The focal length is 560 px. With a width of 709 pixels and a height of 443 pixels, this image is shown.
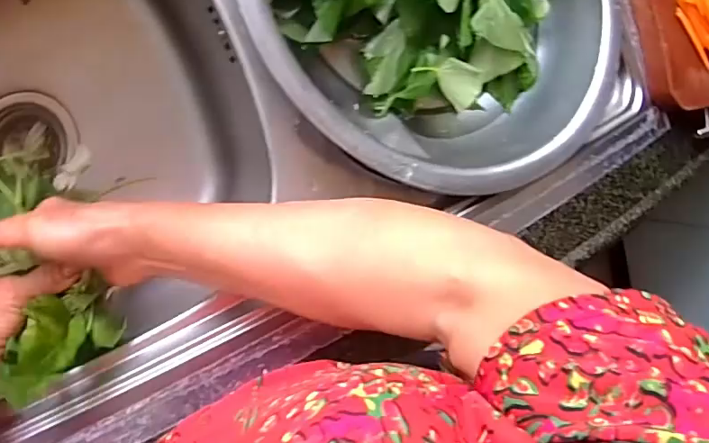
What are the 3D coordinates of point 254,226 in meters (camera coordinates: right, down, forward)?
(-0.053, 0.003, 0.289)

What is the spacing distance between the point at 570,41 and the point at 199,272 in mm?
401

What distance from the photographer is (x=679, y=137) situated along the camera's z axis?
1.660ft

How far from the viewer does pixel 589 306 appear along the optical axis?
20.7cm

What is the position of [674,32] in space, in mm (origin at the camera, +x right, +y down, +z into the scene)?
(326, -188, 464)

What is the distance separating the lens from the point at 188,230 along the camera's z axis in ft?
0.973

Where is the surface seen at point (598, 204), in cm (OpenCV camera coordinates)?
(22.1, -1.7, 46.6)

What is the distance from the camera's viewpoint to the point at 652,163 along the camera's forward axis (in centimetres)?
49.4

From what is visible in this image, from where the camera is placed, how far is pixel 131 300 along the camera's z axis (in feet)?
1.539

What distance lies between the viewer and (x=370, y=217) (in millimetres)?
275

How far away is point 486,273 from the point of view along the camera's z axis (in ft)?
0.850

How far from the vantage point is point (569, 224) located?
1.487ft

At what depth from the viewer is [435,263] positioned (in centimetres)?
26.5
